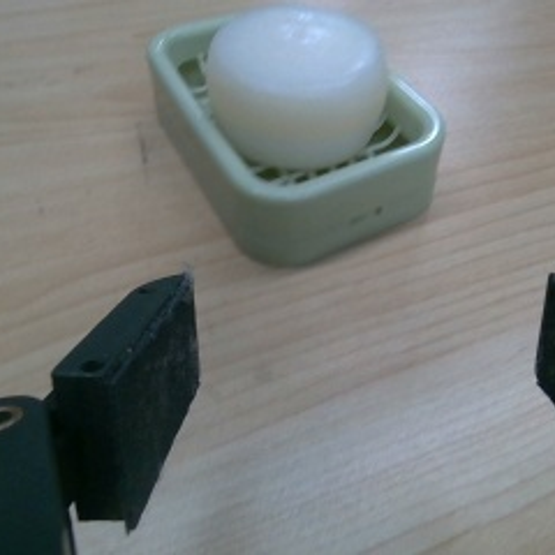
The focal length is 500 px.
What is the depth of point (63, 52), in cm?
26.2
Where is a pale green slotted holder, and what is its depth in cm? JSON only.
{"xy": [294, 213], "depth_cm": 16.4}
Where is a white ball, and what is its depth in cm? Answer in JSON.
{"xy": [294, 65], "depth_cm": 17.0}
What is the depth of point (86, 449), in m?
0.07
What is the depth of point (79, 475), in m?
0.07
